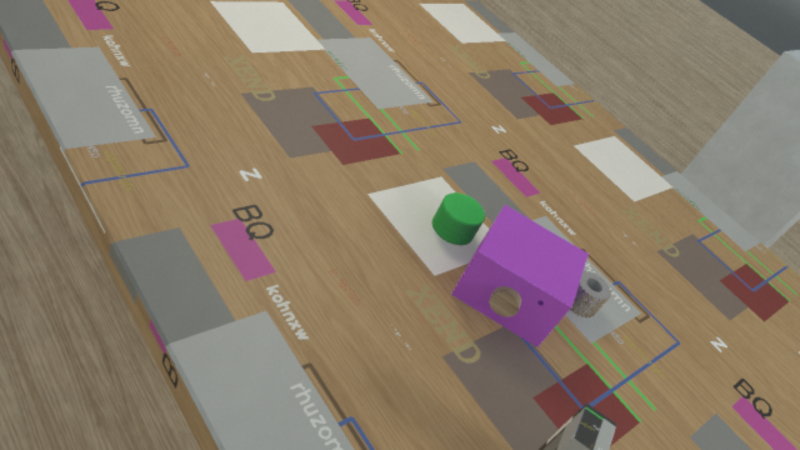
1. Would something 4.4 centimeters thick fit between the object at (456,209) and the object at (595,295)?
Yes
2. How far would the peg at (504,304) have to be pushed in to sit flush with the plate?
About 0.7 centimeters
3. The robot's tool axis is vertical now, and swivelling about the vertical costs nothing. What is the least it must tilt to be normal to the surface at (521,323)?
About 90 degrees
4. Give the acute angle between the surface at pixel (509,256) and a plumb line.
About 90 degrees
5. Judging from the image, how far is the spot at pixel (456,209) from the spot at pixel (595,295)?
About 12.7 centimeters
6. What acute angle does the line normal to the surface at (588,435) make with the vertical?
About 1 degree
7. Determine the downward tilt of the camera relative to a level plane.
About 40 degrees
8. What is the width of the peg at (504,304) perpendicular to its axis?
About 2.1 centimeters
